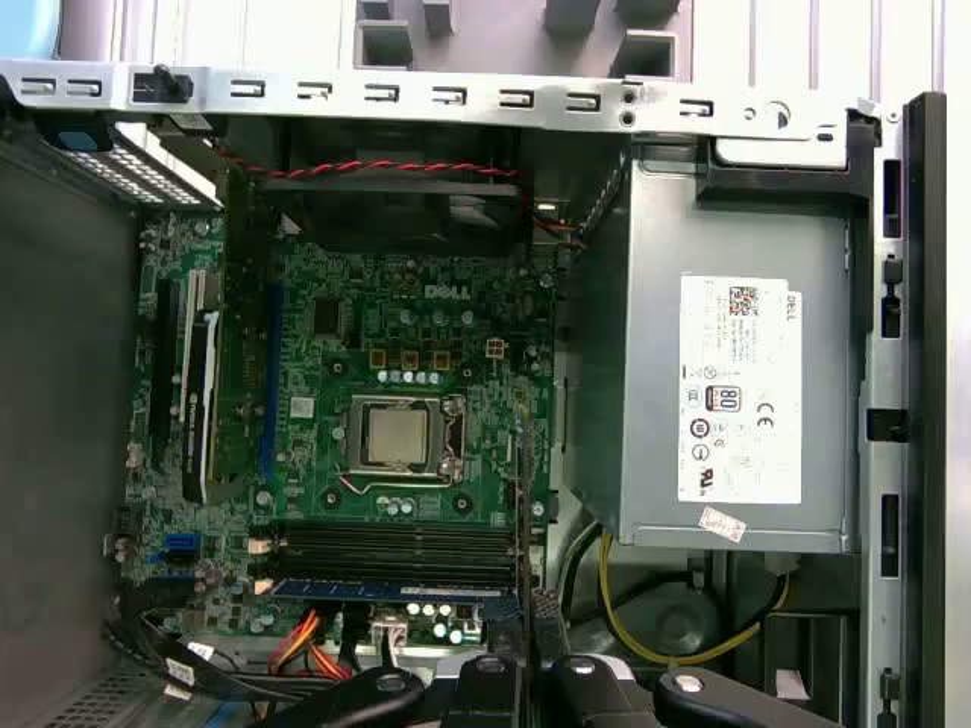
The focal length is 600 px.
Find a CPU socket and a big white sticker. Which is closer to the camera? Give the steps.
CPU socket: at (410, 439), depth ≈ 34.0 cm
Big white sticker: at (739, 402), depth ≈ 20.6 cm
Comparison: 20.6 < 34.0
Answer: big white sticker
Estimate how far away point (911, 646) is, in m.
0.191
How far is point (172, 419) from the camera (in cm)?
34.2
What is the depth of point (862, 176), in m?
0.199
